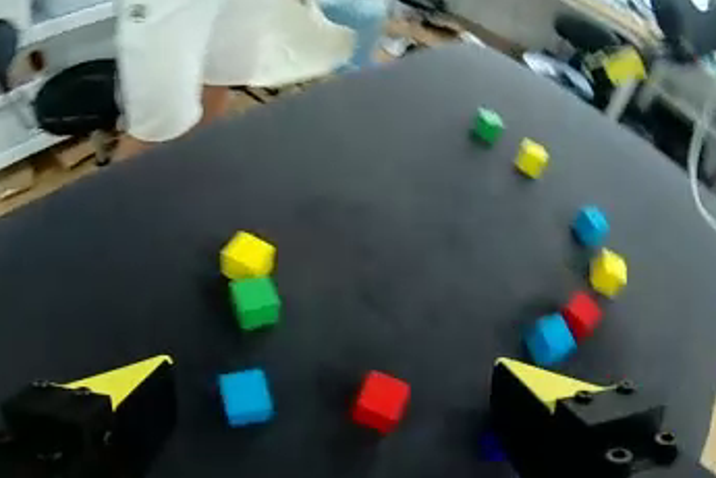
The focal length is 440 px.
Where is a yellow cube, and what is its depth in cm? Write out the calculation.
Pixel: (243, 258)
Opposite edges: (221, 255), (274, 255)
Apparent size = 274 − 221 = 53 px
True size ≈ 4.5 cm
Distance from the camera = focal length × true size / apparent size = 440 × 4.5 / 53 = 37.4 cm
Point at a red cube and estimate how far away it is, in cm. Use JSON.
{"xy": [382, 397], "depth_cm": 27.9}
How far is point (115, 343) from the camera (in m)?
0.30
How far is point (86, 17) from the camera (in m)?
1.20
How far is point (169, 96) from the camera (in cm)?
81.7
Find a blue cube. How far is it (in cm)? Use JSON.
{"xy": [243, 391], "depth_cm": 26.9}
